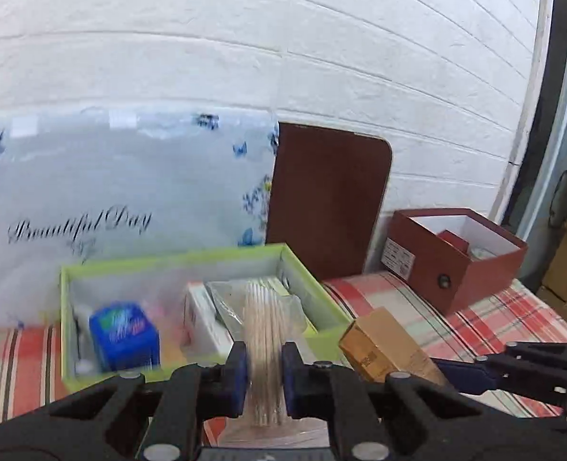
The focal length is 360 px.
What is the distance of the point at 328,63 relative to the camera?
0.438 m

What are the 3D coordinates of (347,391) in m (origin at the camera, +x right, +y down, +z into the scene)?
(0.017, 0.041, 0.084)

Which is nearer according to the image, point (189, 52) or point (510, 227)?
point (189, 52)

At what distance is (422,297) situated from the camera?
56.8 centimetres

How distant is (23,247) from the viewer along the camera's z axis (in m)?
0.320

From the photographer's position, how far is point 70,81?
299 mm

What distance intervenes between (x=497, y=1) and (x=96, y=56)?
29.65 inches

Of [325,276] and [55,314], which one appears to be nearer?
[55,314]

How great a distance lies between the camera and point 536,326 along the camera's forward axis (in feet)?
1.831

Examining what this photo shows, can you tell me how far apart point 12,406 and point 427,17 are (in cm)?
77.4

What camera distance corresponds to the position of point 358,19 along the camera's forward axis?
426 millimetres

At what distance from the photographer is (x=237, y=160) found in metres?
0.416

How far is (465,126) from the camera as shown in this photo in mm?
637

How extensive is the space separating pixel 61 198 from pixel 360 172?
40.7 cm

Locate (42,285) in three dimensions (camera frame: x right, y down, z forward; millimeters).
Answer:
(-290, 60, 350)

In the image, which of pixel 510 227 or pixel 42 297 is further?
pixel 510 227

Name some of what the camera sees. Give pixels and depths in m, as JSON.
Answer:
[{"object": "tan carton", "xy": [385, 346], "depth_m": 0.179}, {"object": "brown open box", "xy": [456, 255], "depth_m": 0.505}, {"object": "blue pack", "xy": [123, 337], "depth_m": 0.277}, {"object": "open green box", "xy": [194, 260], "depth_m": 0.407}]

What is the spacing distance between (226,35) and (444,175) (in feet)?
1.668
